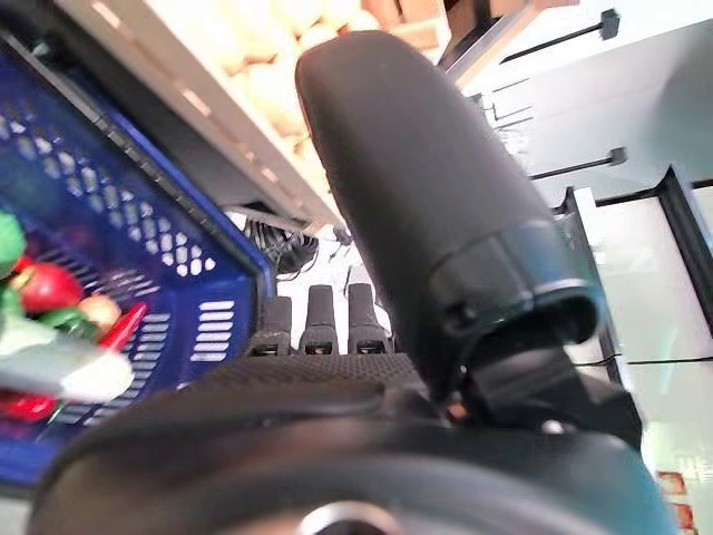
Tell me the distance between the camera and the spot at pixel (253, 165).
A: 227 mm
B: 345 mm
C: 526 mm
B
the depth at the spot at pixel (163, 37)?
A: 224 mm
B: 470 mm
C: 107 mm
A
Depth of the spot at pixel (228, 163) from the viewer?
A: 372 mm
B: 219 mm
A
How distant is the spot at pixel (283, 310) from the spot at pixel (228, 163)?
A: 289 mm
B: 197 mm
A
